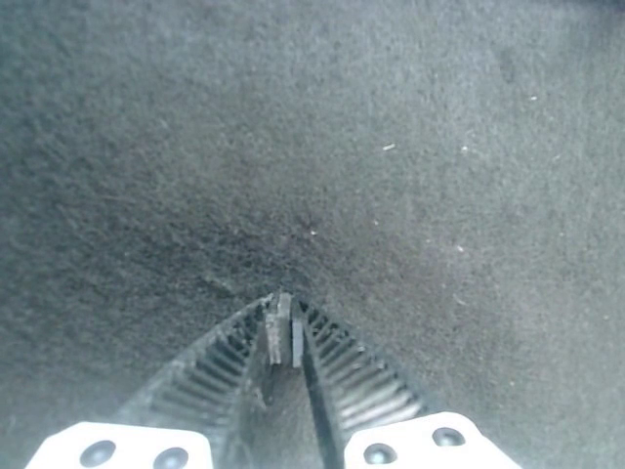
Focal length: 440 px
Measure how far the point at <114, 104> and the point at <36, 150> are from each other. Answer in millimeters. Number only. 24
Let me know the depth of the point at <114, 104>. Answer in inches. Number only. 4.7
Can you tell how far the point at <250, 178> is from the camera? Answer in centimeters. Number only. 12.7
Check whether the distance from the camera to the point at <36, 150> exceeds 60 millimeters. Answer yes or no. yes
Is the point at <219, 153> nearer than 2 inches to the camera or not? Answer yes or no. no
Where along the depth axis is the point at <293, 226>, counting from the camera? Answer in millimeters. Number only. 130
